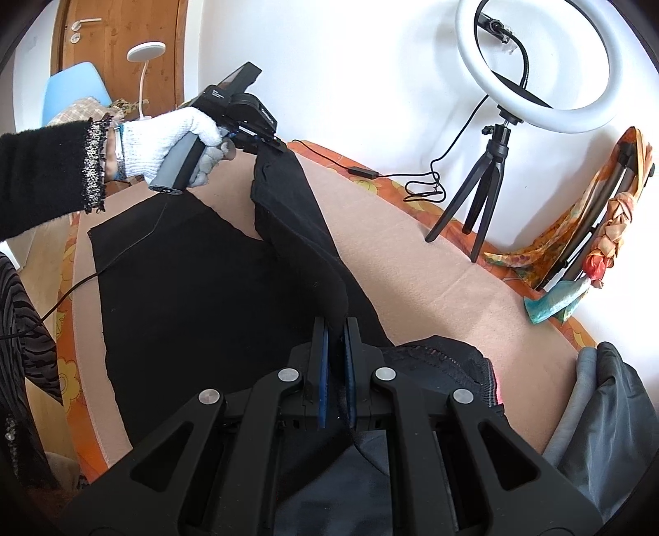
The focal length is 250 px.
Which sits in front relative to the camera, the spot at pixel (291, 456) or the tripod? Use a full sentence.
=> Looking at the spot at pixel (291, 456) and the tripod, what sits nearer the lens is the spot at pixel (291, 456).
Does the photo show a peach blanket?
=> yes
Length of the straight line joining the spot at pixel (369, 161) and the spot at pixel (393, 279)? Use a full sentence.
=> Between the spot at pixel (369, 161) and the spot at pixel (393, 279), the distance is 35.1cm.
